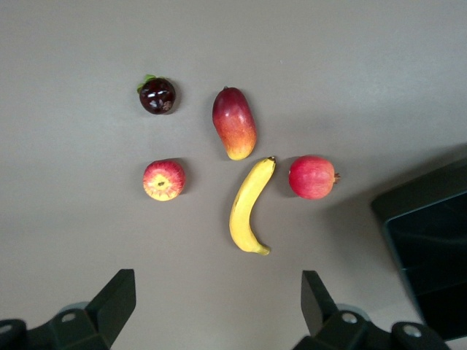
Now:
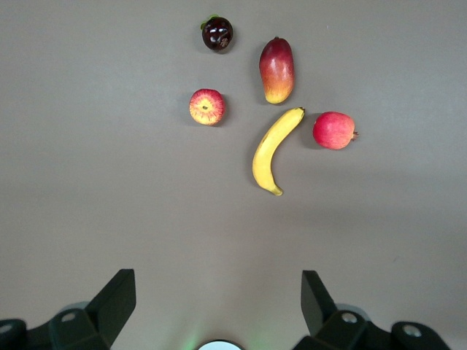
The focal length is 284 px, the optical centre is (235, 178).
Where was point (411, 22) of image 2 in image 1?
[373, 39]
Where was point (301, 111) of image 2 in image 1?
[271, 162]
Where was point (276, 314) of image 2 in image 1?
out of view
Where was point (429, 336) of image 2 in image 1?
on the gripper
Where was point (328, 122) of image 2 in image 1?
[304, 174]
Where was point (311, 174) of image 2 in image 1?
[298, 224]
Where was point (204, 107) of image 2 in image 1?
[160, 183]
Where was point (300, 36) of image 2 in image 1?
[253, 77]
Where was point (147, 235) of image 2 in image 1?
[130, 324]
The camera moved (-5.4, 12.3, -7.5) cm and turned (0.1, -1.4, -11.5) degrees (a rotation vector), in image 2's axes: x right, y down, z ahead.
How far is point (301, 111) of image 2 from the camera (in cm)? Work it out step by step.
Same point in image 1: (271, 162)
Lens distortion: small
Without the rotation = (271, 162) rotated by (-0.1, 1.4, 11.5) degrees = (280, 171)
Shift in y = 171 - 111 = 60 px
Pixels from centre = 171 - 178 = -7 px
Depth = (focal length * move down - pixels from centre * move ahead) / shift = (284 * 12.3 - (-7) * (-7.5)) / 60 = (3493.2 - 52.5) / 60 = 3440.7 / 60 = 57.3 cm
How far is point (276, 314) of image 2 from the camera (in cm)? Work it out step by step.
Same point in image 1: out of view, so can't triangulate
Depth ≈ 69.3 cm
